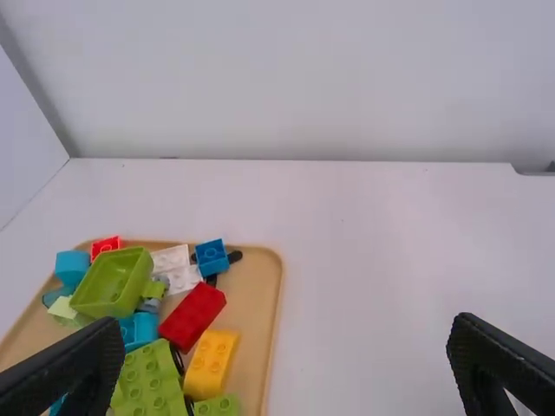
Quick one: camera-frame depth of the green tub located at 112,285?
It's roughly 35.3 centimeters from the lens.
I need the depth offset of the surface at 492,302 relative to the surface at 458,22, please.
Roughly -7.5 centimeters.
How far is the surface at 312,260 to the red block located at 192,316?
Roughly 14.7 centimeters in a straight line.
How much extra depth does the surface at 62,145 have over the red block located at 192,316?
25.4 centimeters.
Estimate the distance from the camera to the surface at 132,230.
Around 45.4 centimeters.
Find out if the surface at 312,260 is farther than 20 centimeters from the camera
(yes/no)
yes
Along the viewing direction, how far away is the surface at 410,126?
The surface at 410,126 sits about 50.9 centimeters away.
